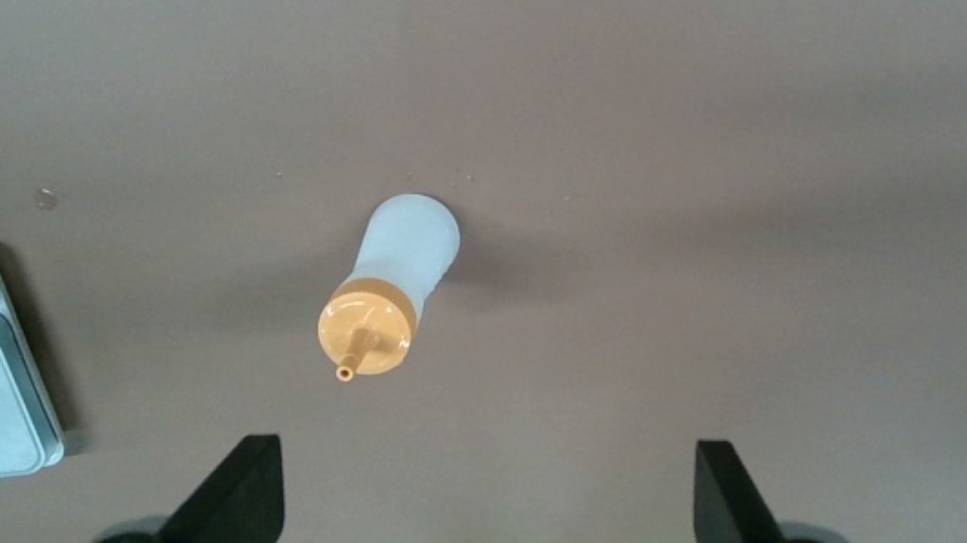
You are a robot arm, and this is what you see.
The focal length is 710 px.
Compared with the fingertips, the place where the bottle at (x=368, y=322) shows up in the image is higher.
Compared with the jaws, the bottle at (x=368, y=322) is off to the left.
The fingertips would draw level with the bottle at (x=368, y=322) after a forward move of 227 millimetres.
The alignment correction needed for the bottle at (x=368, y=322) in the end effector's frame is 84 millimetres left and 35 millimetres down.
